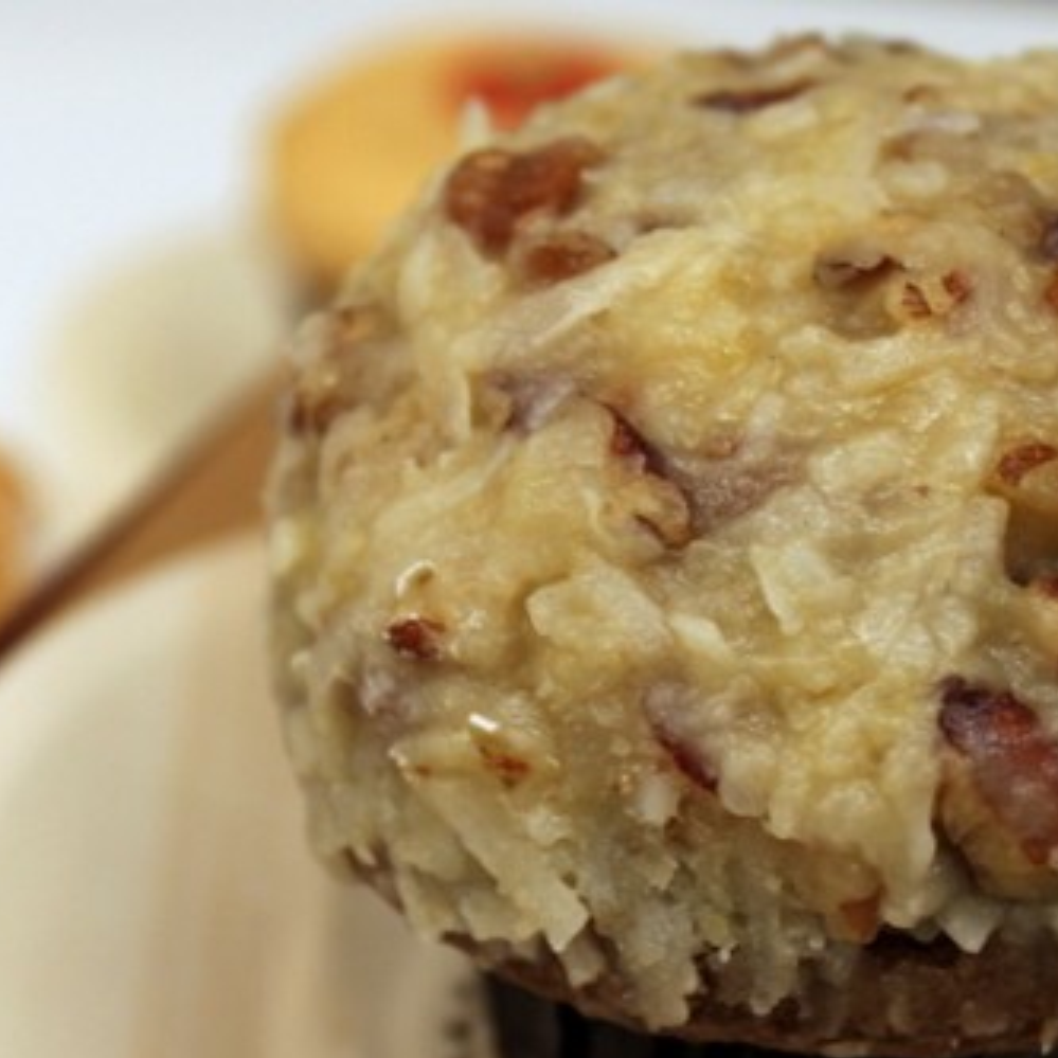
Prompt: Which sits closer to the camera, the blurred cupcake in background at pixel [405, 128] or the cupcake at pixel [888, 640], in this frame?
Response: The nearer one is the cupcake.

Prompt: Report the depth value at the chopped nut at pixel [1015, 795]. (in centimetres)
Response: About 26.5 centimetres from the camera.

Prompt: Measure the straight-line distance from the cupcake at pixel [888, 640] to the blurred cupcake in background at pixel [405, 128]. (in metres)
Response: About 0.285 metres.

